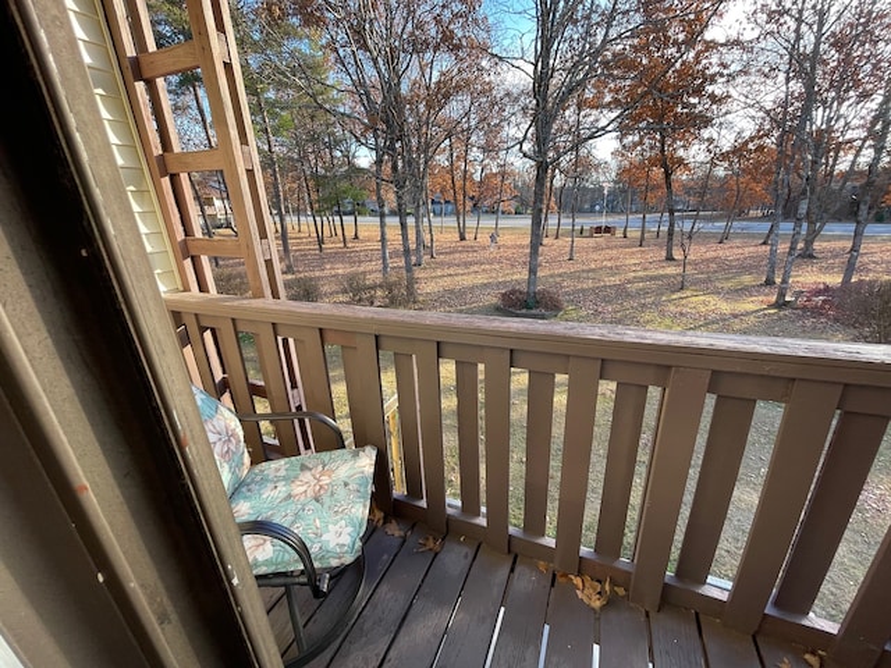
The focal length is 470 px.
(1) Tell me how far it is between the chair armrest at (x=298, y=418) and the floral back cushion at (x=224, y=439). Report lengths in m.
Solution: 0.26 m
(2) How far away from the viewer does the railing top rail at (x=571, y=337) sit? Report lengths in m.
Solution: 1.35 m
